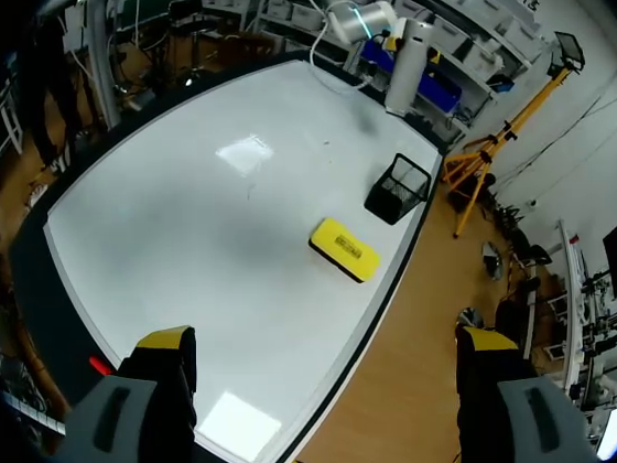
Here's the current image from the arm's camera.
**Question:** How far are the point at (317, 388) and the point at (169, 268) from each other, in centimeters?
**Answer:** ~26.6 centimeters

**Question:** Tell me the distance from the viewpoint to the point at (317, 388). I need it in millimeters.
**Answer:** ~267 millimeters

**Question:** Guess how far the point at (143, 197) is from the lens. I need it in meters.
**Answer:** ~0.318 meters

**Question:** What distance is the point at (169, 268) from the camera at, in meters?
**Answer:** ~0.287 meters

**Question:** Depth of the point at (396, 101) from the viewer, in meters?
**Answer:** ~0.337 meters

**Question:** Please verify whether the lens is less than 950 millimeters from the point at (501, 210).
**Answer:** No

